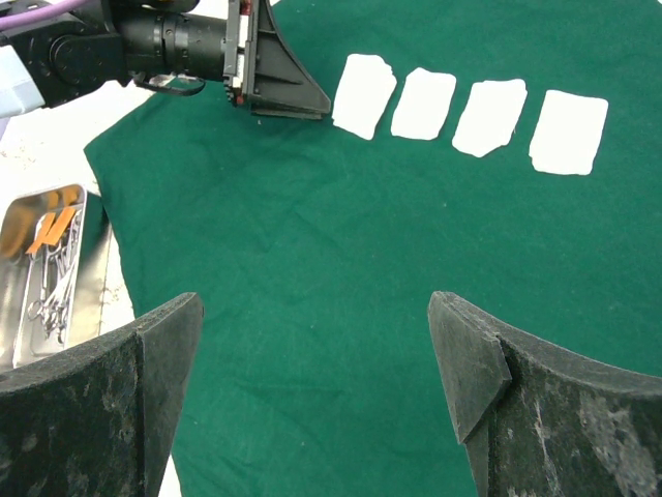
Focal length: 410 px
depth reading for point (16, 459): 6.1 centimeters
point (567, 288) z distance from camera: 31.6 centimeters
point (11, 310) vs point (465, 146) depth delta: 15.8 centimeters
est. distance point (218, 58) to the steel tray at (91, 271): 29.5 centimeters
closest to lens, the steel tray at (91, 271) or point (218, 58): point (218, 58)
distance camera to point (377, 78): 42.3 centimeters
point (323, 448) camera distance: 35.3 centimeters
